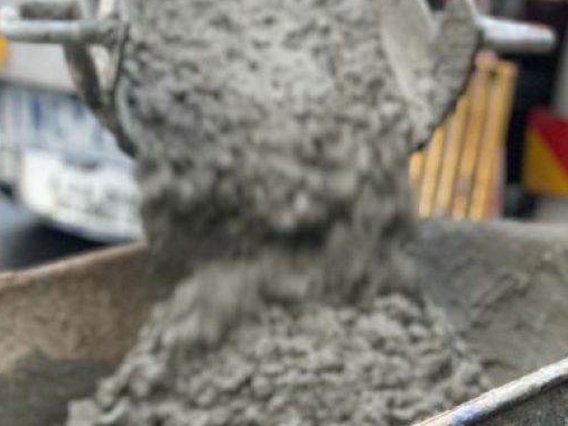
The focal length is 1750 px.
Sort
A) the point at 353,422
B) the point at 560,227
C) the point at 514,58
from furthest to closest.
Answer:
the point at 514,58
the point at 560,227
the point at 353,422

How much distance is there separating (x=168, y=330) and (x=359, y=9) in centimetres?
76

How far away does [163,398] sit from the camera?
312 cm

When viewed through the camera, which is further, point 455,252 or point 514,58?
point 514,58

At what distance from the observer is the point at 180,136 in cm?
319

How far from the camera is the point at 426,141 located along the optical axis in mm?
3398

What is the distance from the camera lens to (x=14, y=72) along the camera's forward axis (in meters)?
5.30

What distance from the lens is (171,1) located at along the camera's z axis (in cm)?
335

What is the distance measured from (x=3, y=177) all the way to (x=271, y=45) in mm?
2376

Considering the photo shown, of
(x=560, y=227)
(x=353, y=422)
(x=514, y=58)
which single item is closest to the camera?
(x=353, y=422)

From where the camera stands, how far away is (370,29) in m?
3.45

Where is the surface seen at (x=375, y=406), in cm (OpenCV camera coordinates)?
(16, 33, 300)

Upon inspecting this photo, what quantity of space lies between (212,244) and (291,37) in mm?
441

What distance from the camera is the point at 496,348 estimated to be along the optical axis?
3.47m

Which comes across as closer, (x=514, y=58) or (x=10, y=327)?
(x=10, y=327)

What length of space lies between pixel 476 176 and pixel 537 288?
1.81 metres

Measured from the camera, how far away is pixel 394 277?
3.32 meters

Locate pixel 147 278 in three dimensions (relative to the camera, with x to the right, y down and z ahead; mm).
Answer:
(-274, 131, 3497)

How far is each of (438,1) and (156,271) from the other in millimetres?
799

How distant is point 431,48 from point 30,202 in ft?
7.74

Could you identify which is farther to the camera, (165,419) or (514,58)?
(514,58)

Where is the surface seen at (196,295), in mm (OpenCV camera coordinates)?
(-162, 153, 3237)

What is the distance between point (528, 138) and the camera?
5.41m
